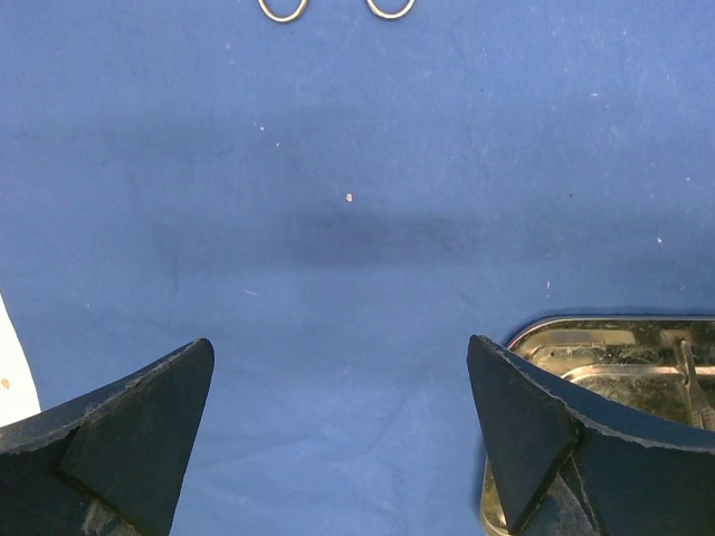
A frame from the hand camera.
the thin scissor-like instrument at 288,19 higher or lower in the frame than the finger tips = higher
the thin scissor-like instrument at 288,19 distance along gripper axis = 13 cm
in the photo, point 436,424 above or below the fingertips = below
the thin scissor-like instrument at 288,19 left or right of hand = left
